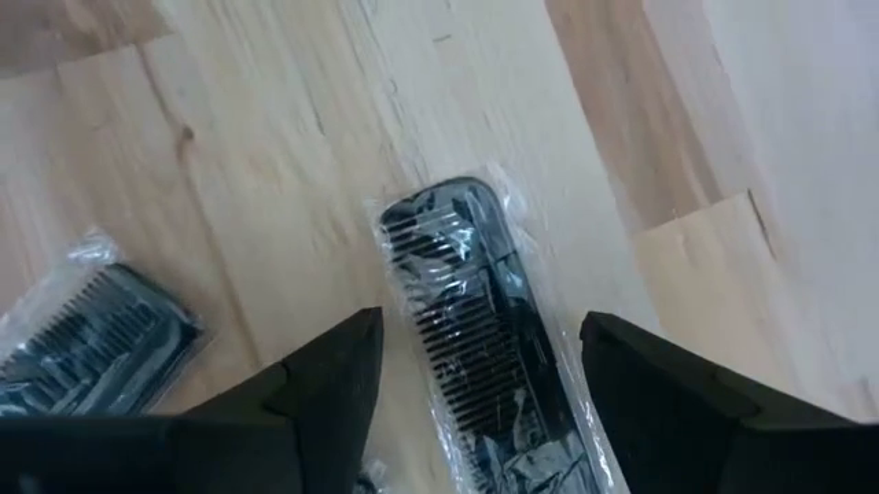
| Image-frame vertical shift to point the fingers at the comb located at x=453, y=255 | up |
